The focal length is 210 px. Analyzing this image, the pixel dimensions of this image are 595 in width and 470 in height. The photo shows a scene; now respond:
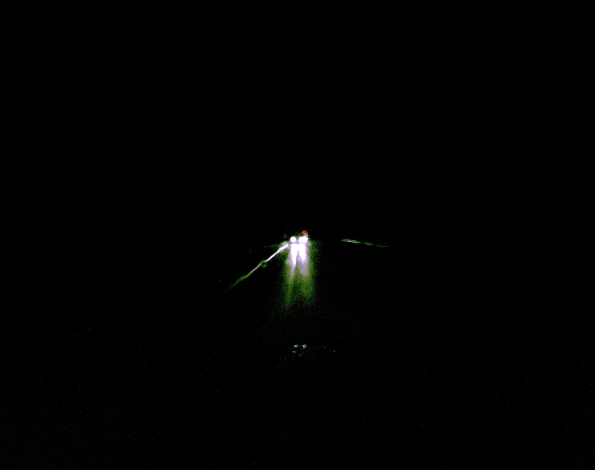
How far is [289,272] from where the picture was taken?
9499 mm

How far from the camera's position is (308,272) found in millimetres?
9458

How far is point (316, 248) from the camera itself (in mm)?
23961

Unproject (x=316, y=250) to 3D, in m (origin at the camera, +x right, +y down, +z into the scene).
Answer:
(1.80, 1.31, 20.74)

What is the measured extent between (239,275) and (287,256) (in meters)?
8.49

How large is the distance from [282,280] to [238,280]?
157 centimetres

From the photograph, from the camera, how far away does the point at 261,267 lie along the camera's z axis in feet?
37.8

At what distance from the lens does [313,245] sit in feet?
93.2

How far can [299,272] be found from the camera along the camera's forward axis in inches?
379

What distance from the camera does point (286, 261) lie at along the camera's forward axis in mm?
13759

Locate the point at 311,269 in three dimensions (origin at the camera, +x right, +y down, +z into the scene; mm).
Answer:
(634, 1559, 10199)

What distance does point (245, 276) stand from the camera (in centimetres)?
842

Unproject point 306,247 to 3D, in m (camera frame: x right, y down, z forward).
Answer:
(0.99, 1.28, 25.43)

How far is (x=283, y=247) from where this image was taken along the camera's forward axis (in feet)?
87.7
